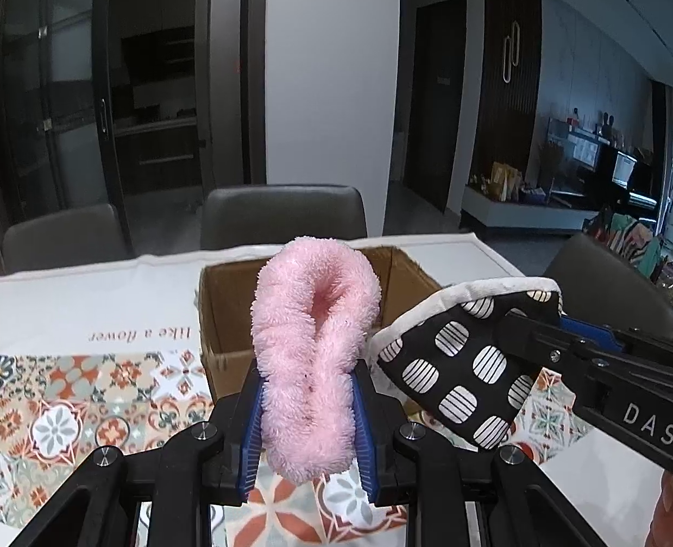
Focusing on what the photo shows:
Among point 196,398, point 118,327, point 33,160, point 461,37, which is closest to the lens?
point 196,398

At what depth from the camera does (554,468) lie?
28.6 cm

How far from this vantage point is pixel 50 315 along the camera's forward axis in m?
0.44

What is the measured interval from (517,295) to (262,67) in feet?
4.49

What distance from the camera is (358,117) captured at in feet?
4.46

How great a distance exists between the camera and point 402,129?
3428 mm

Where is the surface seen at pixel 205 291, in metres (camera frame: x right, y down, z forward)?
(-0.129, 0.018, 0.311)

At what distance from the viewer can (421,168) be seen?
331.2 cm

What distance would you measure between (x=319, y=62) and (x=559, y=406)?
1392 millimetres

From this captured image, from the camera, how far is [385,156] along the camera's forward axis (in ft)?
4.90

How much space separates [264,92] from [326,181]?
0.49m

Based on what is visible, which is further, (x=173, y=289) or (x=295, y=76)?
(x=295, y=76)

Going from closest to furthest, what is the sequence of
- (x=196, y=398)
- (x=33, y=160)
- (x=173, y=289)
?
(x=196, y=398) < (x=173, y=289) < (x=33, y=160)

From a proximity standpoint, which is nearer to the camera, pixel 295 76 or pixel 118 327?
pixel 118 327

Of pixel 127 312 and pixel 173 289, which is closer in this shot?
pixel 127 312

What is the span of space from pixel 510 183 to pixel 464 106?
762 mm

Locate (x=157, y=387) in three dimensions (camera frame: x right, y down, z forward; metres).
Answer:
(-0.224, 0.145, 0.362)

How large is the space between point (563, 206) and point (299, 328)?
3.14 metres

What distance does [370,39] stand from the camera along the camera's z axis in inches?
46.31

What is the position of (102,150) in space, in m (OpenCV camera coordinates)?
(-1.052, -0.580, 1.175)

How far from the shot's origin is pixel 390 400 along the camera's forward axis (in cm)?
9.6

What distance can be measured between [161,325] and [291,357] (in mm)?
445

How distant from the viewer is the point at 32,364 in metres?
0.34
